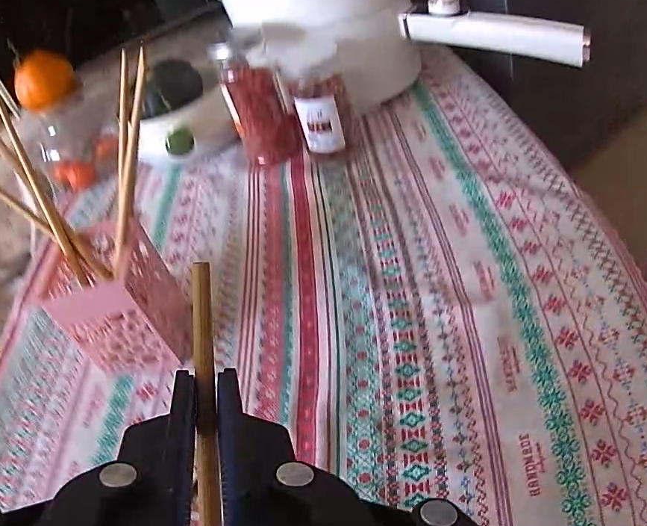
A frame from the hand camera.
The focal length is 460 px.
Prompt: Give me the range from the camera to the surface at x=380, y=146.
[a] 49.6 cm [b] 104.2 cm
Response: [a] 49.6 cm

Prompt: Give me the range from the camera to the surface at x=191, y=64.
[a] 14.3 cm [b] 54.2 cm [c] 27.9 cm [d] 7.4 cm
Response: [b] 54.2 cm

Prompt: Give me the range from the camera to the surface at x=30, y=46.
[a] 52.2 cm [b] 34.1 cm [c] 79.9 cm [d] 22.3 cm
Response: [a] 52.2 cm

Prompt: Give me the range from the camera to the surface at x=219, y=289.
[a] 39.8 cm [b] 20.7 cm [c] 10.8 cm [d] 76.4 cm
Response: [a] 39.8 cm

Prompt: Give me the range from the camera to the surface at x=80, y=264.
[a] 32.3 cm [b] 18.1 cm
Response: [a] 32.3 cm

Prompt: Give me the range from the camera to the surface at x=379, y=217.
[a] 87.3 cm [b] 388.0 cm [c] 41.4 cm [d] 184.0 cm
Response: [c] 41.4 cm

